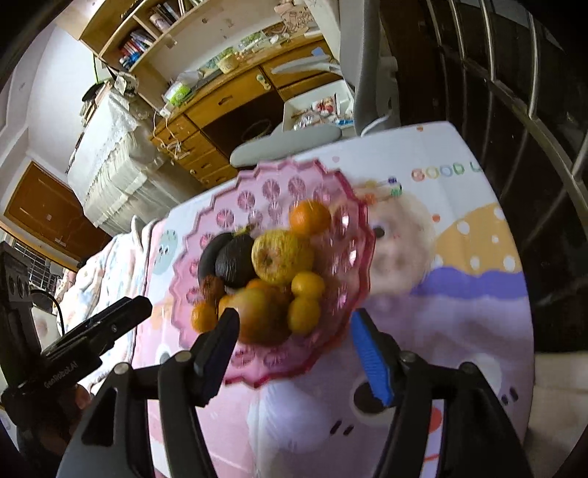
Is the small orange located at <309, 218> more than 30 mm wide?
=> Yep
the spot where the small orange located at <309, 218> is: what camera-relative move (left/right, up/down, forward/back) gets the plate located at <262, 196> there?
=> Right by 63 mm, then down by 45 mm, then back by 79 mm
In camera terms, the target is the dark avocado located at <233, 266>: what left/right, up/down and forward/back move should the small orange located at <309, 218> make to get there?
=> Left by 91 mm, then down by 53 mm, then forward by 34 mm
